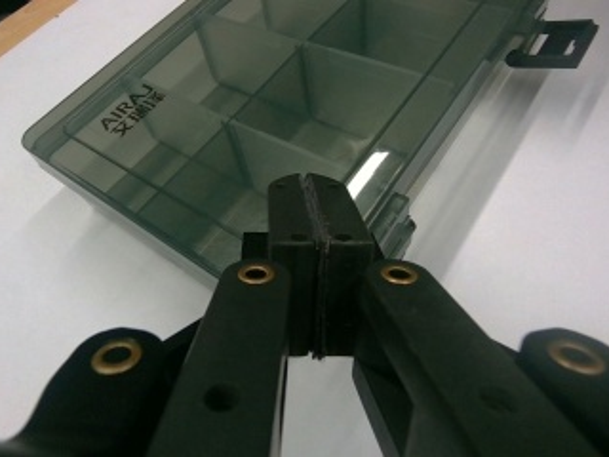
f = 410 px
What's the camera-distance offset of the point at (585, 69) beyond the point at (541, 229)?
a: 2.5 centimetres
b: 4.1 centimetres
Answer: b
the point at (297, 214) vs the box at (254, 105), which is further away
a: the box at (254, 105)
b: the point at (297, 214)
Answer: a
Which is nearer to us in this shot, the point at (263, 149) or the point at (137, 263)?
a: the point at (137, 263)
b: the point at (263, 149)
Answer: b
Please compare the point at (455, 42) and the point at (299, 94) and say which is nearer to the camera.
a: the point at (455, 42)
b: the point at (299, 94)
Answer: a
